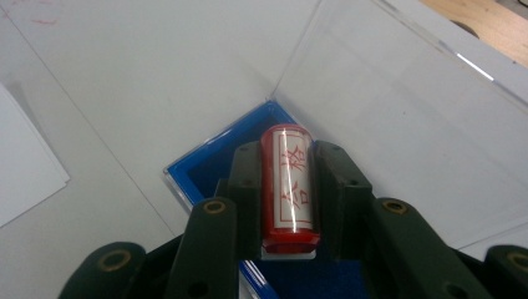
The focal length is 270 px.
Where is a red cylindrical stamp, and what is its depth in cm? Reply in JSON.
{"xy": [290, 234], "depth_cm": 7.8}
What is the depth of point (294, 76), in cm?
21.4
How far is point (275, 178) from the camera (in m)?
0.088
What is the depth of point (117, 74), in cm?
20.6
